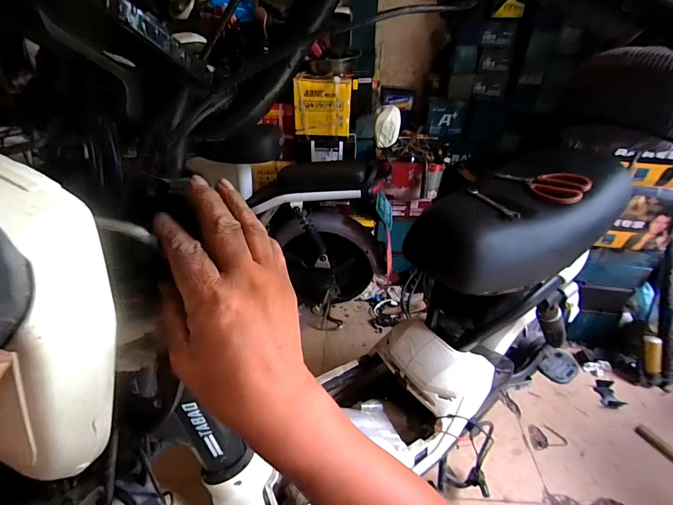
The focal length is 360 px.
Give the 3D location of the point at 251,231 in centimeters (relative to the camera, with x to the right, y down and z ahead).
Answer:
(-6.1, -1.5, 25.7)

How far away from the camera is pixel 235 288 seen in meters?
0.226

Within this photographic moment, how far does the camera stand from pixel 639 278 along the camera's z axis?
1336mm

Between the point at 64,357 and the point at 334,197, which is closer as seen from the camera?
the point at 64,357

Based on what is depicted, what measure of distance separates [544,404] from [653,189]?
73.8 centimetres

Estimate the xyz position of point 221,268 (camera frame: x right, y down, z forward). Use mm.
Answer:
(-77, 11, 239)

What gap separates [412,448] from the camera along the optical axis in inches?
26.08

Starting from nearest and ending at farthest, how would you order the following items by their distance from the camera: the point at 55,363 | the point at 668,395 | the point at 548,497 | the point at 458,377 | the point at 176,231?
the point at 55,363 → the point at 176,231 → the point at 458,377 → the point at 548,497 → the point at 668,395

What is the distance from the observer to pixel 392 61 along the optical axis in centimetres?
160.0

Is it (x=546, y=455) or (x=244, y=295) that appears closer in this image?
(x=244, y=295)

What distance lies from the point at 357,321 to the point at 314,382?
1155 mm

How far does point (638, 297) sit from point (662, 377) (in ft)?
0.943

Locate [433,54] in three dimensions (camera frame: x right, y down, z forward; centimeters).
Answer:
(41.9, -85.4, 153.6)

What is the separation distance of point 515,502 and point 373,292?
0.823 metres

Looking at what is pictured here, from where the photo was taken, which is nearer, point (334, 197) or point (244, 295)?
point (244, 295)

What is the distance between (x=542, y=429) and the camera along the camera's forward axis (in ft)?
3.562

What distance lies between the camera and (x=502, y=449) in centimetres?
101.7

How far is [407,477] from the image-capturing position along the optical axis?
31.0cm

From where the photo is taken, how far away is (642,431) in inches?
43.88

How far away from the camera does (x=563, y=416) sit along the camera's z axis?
1.125 metres

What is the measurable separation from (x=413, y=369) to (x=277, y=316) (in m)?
0.576

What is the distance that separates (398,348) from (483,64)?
4.444 feet

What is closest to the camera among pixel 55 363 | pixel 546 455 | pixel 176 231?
pixel 55 363
